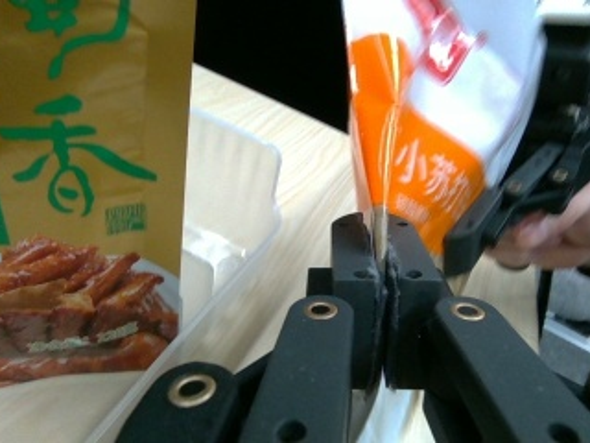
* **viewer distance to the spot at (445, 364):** 6.4 cm
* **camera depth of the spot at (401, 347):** 8.0 cm
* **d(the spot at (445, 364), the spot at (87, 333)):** 17.6 cm
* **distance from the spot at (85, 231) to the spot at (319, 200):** 25.5 cm
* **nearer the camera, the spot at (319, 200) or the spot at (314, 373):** the spot at (314, 373)
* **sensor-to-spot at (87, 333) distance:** 19.1 cm
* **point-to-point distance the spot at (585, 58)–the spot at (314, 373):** 19.3 cm
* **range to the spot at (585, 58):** 16.6 cm
